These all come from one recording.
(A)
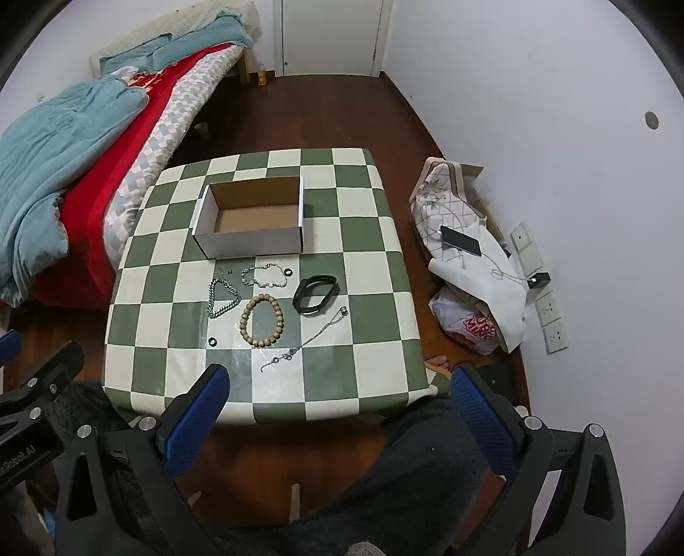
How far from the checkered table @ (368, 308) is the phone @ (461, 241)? Approx. 53.2 cm.
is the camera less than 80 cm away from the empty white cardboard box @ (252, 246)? Yes.
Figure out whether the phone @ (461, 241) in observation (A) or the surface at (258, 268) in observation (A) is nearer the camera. The surface at (258, 268) in observation (A).
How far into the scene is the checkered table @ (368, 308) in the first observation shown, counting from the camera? Approx. 40.3 cm.
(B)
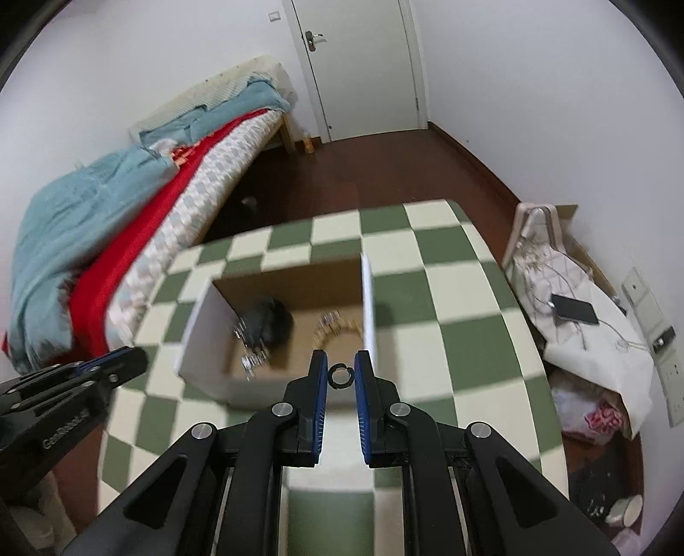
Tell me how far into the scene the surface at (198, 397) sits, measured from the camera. Approx. 25.1 cm.
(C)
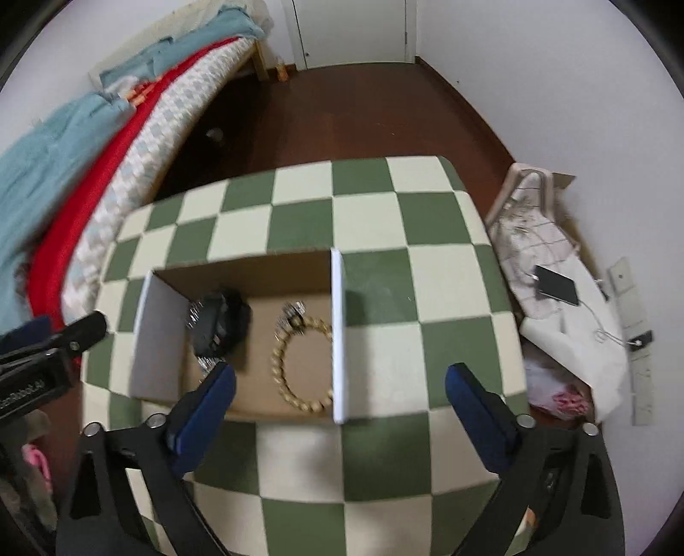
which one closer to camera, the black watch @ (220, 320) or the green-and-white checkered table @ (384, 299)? The black watch.
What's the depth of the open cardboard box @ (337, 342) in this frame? Approx. 15.6 cm.
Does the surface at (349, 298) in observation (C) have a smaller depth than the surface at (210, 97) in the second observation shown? Yes.
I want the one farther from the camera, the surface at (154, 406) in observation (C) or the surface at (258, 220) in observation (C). The surface at (258, 220) in observation (C).
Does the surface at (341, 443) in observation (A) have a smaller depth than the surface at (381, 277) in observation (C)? No.
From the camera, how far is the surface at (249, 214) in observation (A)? Approx. 46.2 cm.
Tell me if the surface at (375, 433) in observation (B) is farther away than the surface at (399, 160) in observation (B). No.
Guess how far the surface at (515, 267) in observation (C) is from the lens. Approx. 50.6 cm.
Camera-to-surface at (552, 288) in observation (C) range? Approx. 44.7 cm.
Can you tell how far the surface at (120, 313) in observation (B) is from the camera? Approx. 36.7 cm.
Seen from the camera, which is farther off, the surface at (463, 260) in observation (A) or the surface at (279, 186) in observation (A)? The surface at (463, 260) in observation (A).
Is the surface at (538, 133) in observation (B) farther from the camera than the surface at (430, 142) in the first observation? No.
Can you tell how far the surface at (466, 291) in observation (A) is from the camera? Approx. 66.4 cm.
